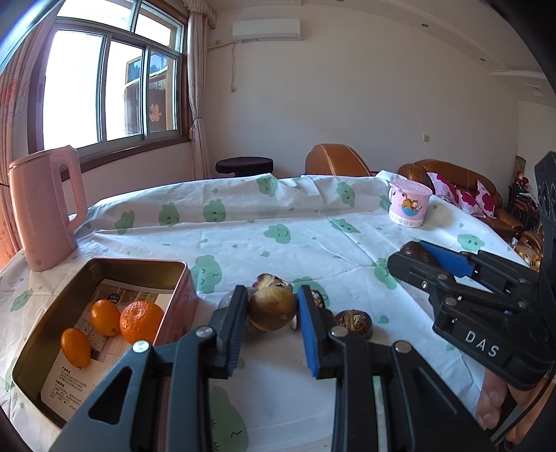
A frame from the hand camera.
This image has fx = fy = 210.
**So how far away from us is point (163, 279) in this picture, in m?**
0.215 m.

**From the camera, how far is point (218, 115), in m?**
2.179 m.

**the depth at point (233, 132), in m?**
2.272 m.

**How far is point (436, 183) from where the picture was taken, in m?**
1.732 m.

**Point (417, 251) is how far from the camera, in m?**
0.135 m.

**Find which of point (260, 306) and point (125, 310) lies farther from the camera.**
Point (125, 310).

**Calculate the distance from point (417, 251) to point (125, 310). (Unit: m)**
0.249 m.

